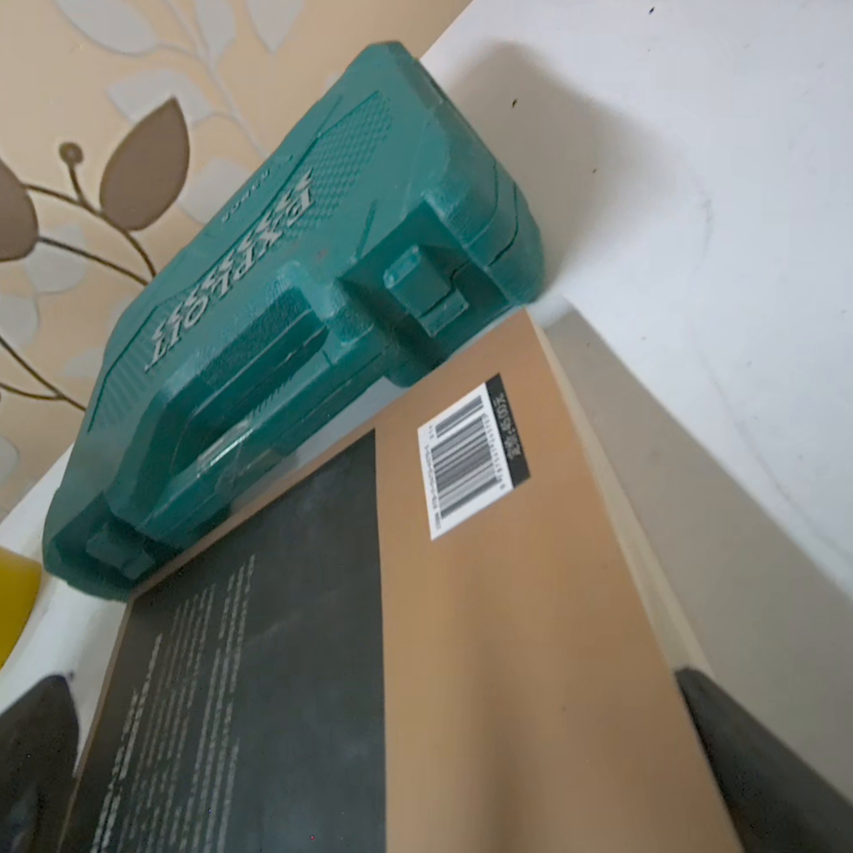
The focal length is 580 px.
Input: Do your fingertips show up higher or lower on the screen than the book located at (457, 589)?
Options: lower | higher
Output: lower
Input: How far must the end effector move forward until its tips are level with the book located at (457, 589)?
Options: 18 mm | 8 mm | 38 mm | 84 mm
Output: 38 mm
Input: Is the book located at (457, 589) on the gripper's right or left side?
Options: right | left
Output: right
